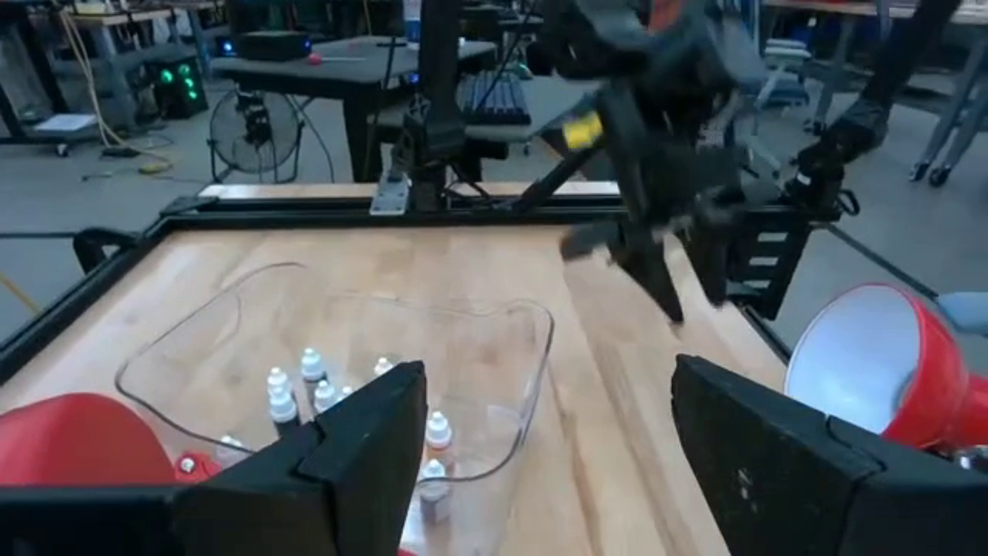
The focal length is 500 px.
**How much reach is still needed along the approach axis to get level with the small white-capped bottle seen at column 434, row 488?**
~189 mm

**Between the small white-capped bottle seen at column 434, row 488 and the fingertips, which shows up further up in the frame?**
the fingertips

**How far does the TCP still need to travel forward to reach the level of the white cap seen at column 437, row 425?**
~214 mm

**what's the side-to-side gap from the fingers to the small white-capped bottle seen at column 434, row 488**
left 57 mm

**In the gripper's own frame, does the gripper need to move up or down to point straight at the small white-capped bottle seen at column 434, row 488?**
down

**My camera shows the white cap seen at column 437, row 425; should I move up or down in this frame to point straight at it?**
down

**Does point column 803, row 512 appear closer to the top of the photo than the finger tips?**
no

